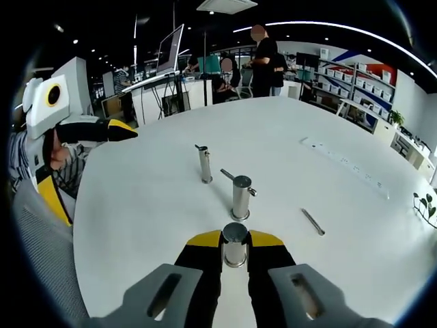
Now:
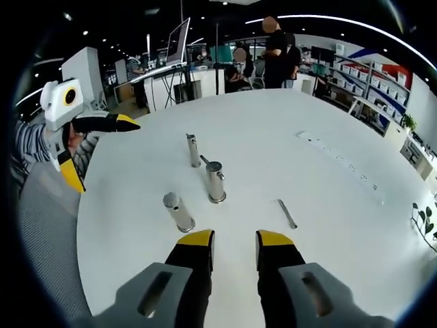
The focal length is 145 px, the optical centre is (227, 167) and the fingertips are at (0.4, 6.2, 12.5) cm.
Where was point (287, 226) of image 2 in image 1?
[314, 233]
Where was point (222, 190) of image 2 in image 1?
[247, 208]
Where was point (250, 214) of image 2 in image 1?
[277, 226]
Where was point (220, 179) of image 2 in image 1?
[251, 195]
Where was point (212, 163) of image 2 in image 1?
[240, 178]
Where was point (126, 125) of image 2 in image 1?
[120, 132]
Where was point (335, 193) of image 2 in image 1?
[349, 195]
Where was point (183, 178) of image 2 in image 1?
[195, 194]
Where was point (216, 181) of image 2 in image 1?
[244, 198]
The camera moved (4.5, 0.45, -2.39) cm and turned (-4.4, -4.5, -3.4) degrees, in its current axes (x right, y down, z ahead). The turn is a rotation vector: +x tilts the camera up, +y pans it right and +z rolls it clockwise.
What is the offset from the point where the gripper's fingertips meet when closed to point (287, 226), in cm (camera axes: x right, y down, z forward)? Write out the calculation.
Match in image 1: (314, 233)
Lens distortion: too large to triangulate
Estimated depth: about 17.7 cm
Right of the camera: about 8.3 cm
Down from the camera: about 8.2 cm
Offset = (right, down, depth) - fingertips = (8.3, 8.2, 17.7) - (0.4, 6.2, 12.5) = (7.9, 2.0, 5.2) cm
If I closed now, would that point be between the fingertips? no
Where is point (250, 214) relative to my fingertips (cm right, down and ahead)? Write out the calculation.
Match in image 1: (277, 226)
Lens distortion: too large to triangulate
Estimated depth: about 19.5 cm
Right of the camera: about 3.2 cm
Down from the camera: about 6.7 cm
Offset = (right, down, depth) - fingertips = (3.2, 6.7, 19.5) - (0.4, 6.2, 12.5) = (2.8, 0.5, 7.0) cm
If I closed now, would that point be between the fingertips? no
